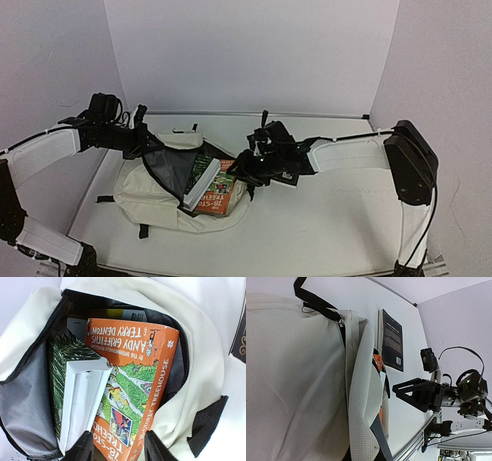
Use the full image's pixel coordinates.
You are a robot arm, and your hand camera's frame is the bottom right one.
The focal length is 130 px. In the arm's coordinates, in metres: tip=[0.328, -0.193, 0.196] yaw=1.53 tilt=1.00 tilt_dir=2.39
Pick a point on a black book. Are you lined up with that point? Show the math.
Black book: at (393, 340)
Where the gripper would land if lowered straight down: (296, 409)
Gap right in the picture ≈ 0.309 m
Gap up in the picture ≈ 0.239 m
Picture right, in the arm's axes = (cos(yaw), sin(yaw)) = (cos(1.53), sin(1.53)) = (0.041, 0.999)
Picture up, in the arm's axes = (-sin(yaw), cos(yaw)) = (-0.999, 0.041)
Move = gap right × picture right + gap up × picture up = 0.309 × (0.041, 0.999) + 0.239 × (-0.999, 0.041) = (-0.226, 0.318) m
New position = tip + move = (0.328, -0.193) + (-0.226, 0.318) = (0.102, 0.125) m
Distance to move = √((-0.226)² + 0.318²) = 0.390 m
Lined up (within 0.02 m)? 0.390 ≥ 0.02, so no
